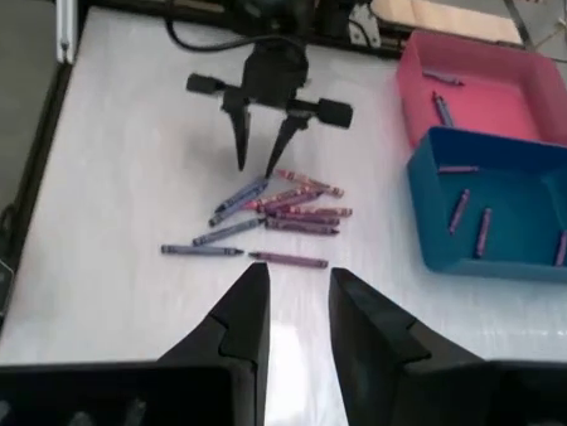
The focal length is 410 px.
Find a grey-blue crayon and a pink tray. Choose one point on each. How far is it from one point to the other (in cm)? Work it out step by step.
Grey-blue crayon: at (246, 226), depth: about 47.6 cm
Pink tray: at (512, 102), depth: about 67.9 cm
Difference in the image plane: about 48.3 cm
Depth difference = 67.9 - 47.6 = 20.3 cm
Straight-line distance = sqrt(difference in the image plane^2 + depth difference^2) = sqrt(48.3^2 + 20.3^2) = 52.4 cm
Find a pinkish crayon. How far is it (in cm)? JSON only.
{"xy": [461, 206], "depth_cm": 55.4}
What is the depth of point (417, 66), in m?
0.583
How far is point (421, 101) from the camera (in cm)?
56.4
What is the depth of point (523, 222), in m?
0.567
